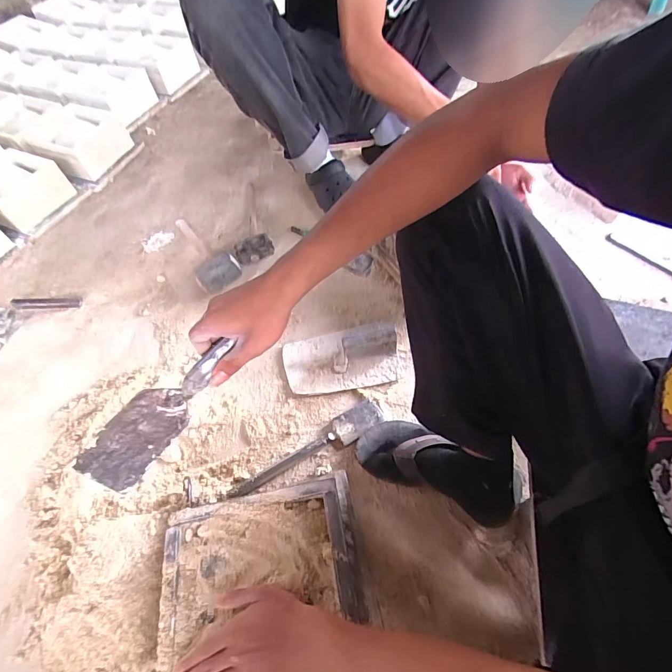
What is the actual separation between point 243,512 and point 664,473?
0.457 metres

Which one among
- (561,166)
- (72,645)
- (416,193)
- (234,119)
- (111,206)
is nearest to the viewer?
(561,166)

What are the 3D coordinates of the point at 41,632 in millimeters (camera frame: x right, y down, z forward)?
(-434, 439, 531)

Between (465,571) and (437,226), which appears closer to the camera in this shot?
(437,226)

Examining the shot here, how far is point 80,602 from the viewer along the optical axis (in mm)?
500

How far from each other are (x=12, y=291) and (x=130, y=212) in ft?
1.140

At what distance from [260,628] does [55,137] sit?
131.4 cm

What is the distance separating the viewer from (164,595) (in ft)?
1.494

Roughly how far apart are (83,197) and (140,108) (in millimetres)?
396

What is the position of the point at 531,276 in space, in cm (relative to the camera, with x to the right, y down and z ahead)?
(20.7, -6.2, 39.7)

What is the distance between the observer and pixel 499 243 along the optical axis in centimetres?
39.5

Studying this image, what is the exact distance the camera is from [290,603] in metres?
0.418

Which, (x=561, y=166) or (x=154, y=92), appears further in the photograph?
(x=154, y=92)

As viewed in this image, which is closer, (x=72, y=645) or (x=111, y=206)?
(x=72, y=645)

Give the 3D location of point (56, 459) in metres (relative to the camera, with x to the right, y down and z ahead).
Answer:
(-0.514, 0.230, 0.683)

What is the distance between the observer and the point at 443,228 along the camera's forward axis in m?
0.395

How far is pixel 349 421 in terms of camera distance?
2.209 feet

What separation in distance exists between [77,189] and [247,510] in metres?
1.082

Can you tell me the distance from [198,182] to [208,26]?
1.904 ft

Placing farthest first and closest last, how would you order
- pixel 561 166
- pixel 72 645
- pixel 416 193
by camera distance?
1. pixel 72 645
2. pixel 416 193
3. pixel 561 166

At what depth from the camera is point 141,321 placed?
0.872 metres

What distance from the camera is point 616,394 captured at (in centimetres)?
37.9

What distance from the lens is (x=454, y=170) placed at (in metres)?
0.354
